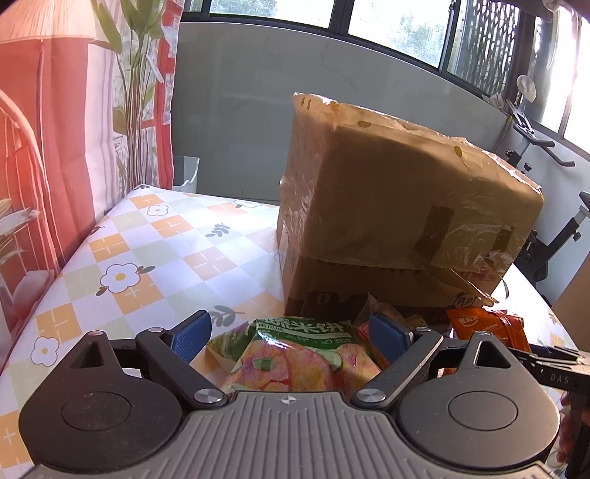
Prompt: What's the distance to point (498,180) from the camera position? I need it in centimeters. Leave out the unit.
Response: 20.8

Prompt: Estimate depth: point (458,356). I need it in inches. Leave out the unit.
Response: 3.3

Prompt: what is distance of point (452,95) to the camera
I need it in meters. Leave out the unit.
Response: 1.339

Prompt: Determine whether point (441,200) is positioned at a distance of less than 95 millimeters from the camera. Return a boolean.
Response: False

